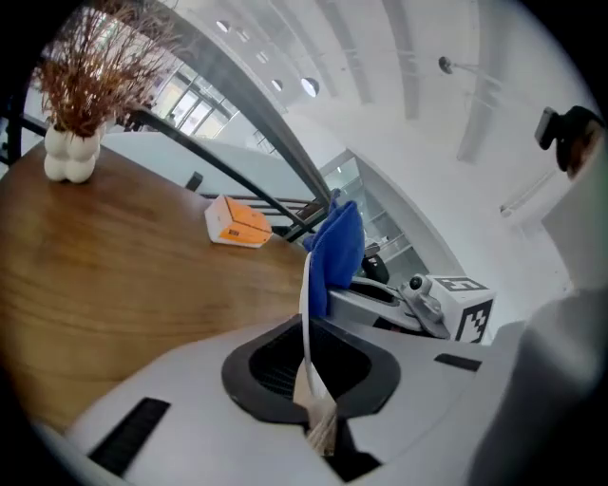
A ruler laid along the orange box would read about 17.7 centimetres.
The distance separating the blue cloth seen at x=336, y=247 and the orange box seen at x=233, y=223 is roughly 24.6 centimetres.
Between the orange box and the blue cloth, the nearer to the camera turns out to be the blue cloth.
